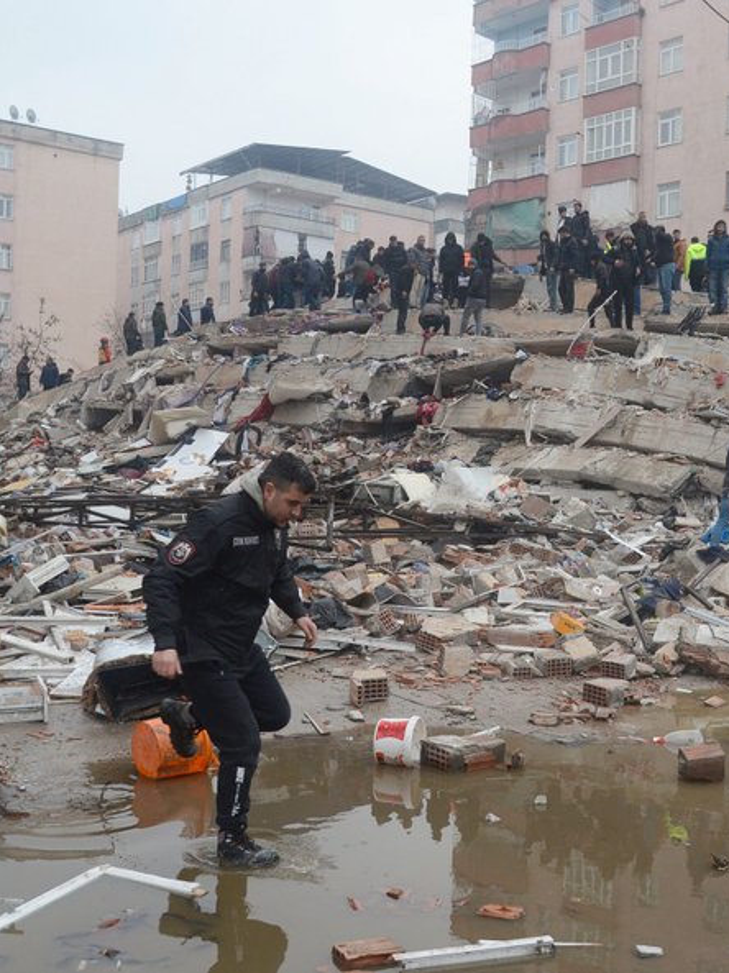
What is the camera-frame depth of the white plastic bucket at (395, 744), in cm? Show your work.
Edge pixels: (371, 740), (422, 740)
Physical size across the view: about 27.0 cm
Apparent size = 422 - 371 = 51 px
Focal length: about 1080 px
Distance from the camera = focal length * physical size / apparent size = 1080 * 27.0 / 51 = 571.8 cm
